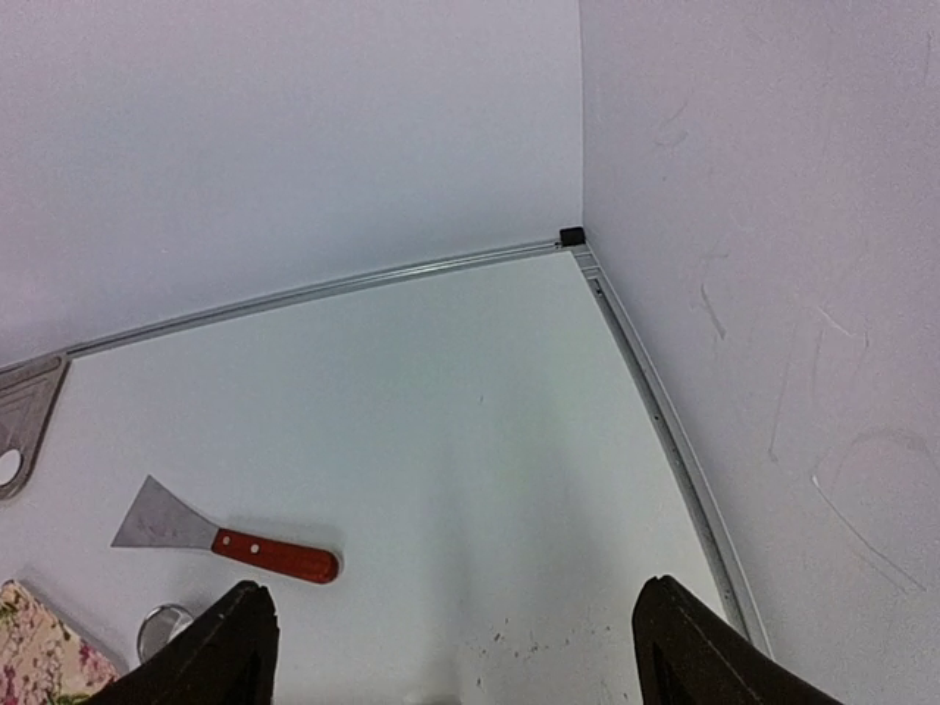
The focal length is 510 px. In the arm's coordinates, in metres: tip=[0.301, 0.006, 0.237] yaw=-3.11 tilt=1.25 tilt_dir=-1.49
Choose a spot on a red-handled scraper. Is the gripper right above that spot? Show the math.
Red-handled scraper: at (221, 538)
Where the gripper would land: (513, 704)
Gap right in the picture ~ -0.227 m
Gap up in the picture ~ 0.119 m
Picture right, in the arm's axes = (cos(yaw), sin(yaw)) = (cos(-3.11), sin(-3.11)) = (-1.000, -0.032)
Picture up, in the arm's axes = (-sin(yaw), cos(yaw)) = (0.032, -1.000)
Move = gap right * picture right + gap up * picture up = -0.227 * (-1.000, -0.032) + 0.119 * (0.032, -1.000) = (0.231, -0.112) m
Goal = tip + move = (0.301, 0.006) + (0.231, -0.112) = (0.532, -0.106) m
Distance to move = sqrt(0.231**2 + (-0.112)**2) = 0.257 m
Lined up (within 0.02 m)? 0.257 >= 0.02, so no
